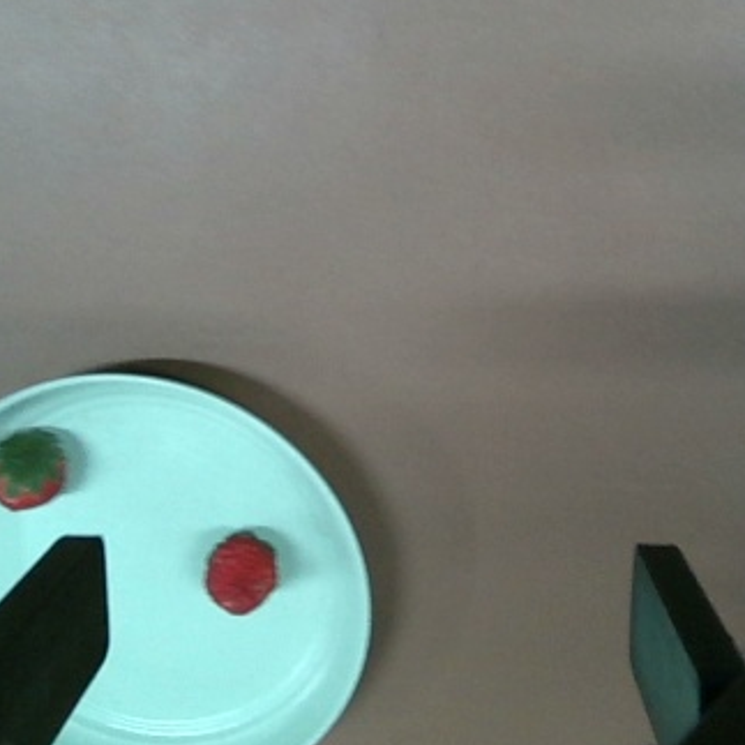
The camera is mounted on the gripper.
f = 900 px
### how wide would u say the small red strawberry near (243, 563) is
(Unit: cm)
2.9 cm, roughly.

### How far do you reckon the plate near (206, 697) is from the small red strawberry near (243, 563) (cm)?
About 8.4 cm, straight-line.

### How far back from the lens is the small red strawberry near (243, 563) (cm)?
Somewhere near 36.5 cm.

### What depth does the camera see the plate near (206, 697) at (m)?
Somewhere near 0.400 m.

